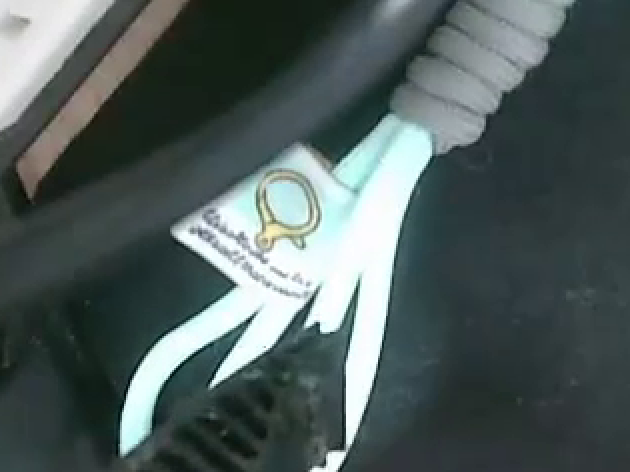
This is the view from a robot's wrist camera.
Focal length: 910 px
[request] Along the viewing direction, how far away is the spot at pixel (x=545, y=177)? Answer in cm. Answer in a sentence.
[reply] The camera sees the spot at pixel (x=545, y=177) at a depth of 16.2 centimetres.
[request] Farther one, the spot at pixel (x=611, y=285) or the spot at pixel (x=249, y=407)? Answer in a sentence.
[reply] For the spot at pixel (x=611, y=285) versus the spot at pixel (x=249, y=407), the deeper object is the spot at pixel (x=611, y=285).
[request] Looking at this photo, is the spot at pixel (x=489, y=465) farther from the camera than the spot at pixel (x=291, y=41)?
[reply] yes
